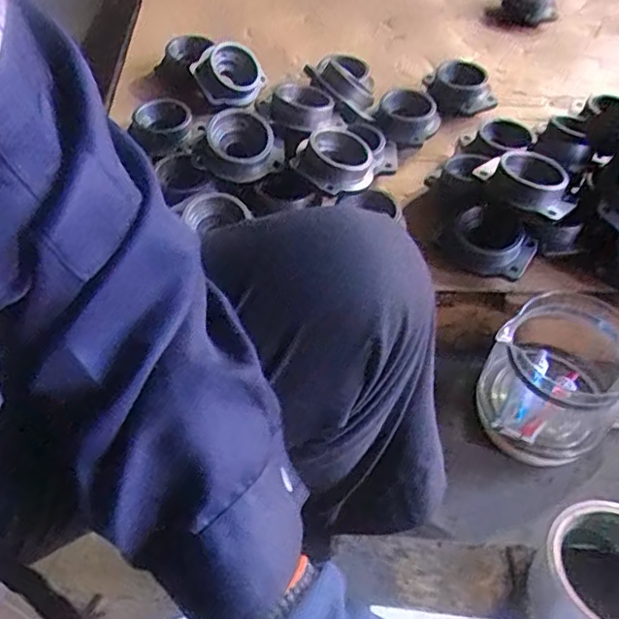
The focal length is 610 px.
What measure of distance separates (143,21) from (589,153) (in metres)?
1.003

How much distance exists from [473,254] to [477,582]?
448 mm

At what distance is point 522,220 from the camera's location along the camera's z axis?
29.26 inches

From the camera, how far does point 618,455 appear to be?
2.392 ft

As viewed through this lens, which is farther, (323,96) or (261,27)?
(261,27)

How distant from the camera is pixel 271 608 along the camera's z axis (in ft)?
0.894

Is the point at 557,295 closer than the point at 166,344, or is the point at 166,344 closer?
the point at 166,344

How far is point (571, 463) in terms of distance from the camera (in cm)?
72.5

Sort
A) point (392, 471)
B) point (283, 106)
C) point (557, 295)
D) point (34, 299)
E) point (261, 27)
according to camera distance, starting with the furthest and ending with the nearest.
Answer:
point (261, 27), point (283, 106), point (557, 295), point (392, 471), point (34, 299)

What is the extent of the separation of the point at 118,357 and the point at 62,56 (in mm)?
129

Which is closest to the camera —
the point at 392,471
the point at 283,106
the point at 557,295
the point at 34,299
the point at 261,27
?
the point at 34,299

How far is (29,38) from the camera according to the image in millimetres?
239

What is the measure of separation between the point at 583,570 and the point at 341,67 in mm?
782

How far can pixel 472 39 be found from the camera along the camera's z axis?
110.3 cm

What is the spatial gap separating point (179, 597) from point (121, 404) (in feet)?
0.296

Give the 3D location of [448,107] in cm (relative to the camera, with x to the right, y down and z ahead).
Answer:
(23.3, -33.8, 102.7)

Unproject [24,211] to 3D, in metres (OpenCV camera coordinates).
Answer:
(-0.114, -0.039, 0.246)

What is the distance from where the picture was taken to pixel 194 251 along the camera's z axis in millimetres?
295

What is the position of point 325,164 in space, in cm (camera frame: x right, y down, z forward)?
(2.0, -18.5, 78.3)

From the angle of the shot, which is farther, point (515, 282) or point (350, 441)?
point (515, 282)

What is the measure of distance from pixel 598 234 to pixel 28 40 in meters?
0.652

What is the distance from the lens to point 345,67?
0.961 metres

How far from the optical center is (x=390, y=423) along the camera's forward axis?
43.2 cm
